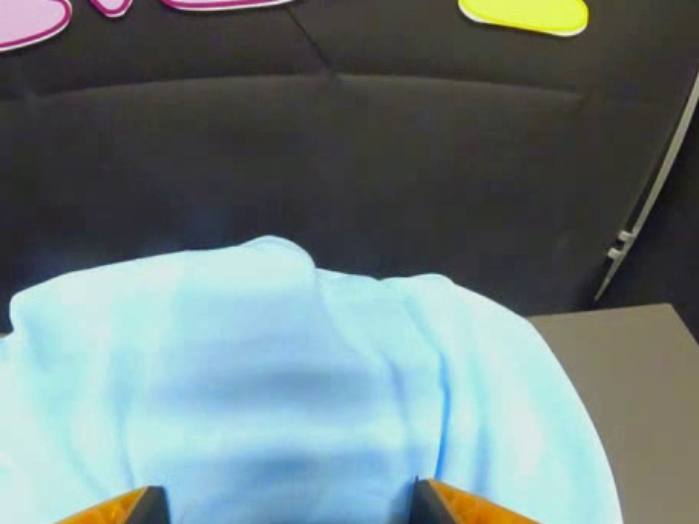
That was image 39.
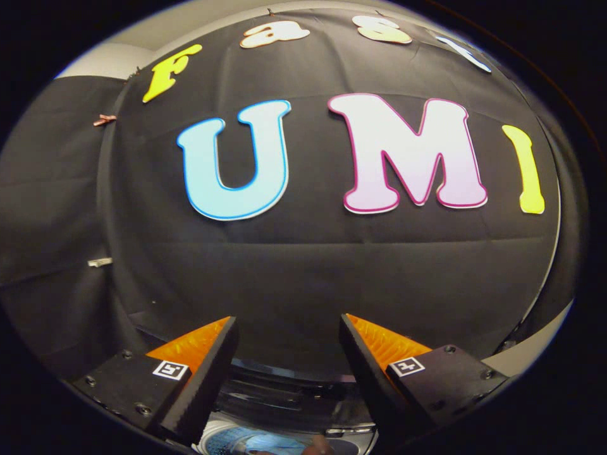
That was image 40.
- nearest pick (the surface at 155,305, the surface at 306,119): The surface at 306,119
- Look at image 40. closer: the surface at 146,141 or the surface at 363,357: The surface at 363,357
